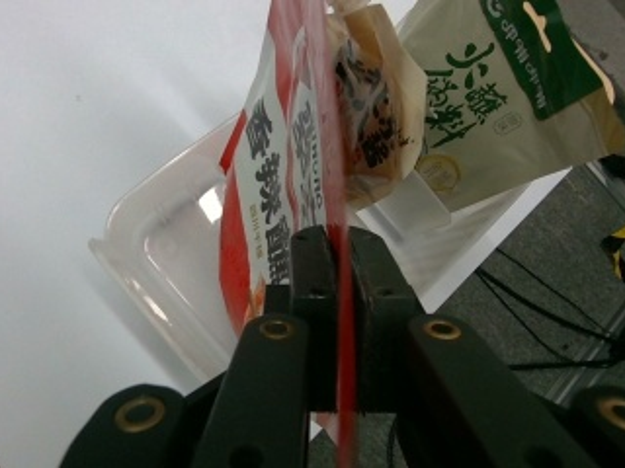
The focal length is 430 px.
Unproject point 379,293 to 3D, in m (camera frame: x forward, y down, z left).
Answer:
(0.078, 0.011, -0.012)

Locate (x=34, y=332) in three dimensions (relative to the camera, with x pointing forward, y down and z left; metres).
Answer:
(0.248, 0.060, 0.168)

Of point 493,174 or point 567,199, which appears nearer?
point 493,174

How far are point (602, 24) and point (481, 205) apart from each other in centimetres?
140.3

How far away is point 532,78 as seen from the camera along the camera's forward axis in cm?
20.8

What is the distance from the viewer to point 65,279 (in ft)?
0.847

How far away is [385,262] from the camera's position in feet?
0.295

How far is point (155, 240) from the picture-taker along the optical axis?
0.277 meters

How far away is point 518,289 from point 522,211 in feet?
2.679

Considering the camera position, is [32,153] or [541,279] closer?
[32,153]

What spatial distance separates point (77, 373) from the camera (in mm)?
249

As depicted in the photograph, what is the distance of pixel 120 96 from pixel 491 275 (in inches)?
38.55

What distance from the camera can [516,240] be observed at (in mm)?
1092

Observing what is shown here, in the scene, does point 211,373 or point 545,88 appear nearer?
point 545,88

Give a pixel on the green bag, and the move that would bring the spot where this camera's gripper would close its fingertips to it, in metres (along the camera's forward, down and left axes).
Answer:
(506, 88), offset (0.111, -0.082, -0.097)

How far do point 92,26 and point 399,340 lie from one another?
32.8cm

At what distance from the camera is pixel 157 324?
0.872 feet

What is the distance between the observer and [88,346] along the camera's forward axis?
253 mm
